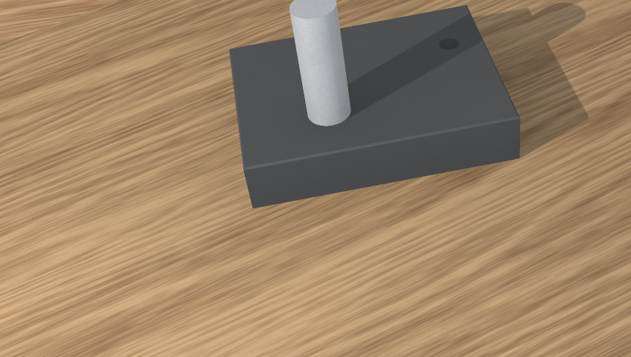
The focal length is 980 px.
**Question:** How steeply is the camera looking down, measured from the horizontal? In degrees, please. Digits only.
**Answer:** 42

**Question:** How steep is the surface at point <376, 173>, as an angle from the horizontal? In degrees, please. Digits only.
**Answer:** 90

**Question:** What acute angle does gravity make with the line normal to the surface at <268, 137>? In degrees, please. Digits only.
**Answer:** 0

